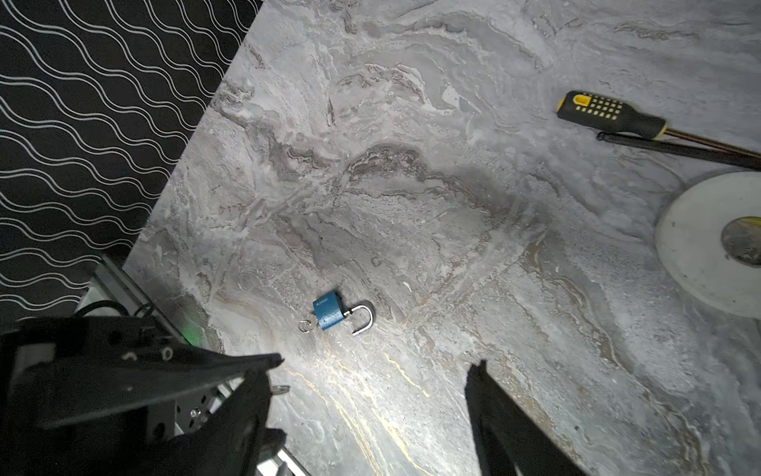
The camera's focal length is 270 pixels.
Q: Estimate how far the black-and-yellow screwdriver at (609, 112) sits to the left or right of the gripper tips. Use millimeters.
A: Right by 252 mm
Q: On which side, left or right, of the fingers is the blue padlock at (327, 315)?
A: Left
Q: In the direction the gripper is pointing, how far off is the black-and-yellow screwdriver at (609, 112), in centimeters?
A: Roughly 23.0 cm
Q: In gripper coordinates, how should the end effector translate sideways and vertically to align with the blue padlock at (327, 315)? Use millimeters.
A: Left by 47 mm; down by 155 mm
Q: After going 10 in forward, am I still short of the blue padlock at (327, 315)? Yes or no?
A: No
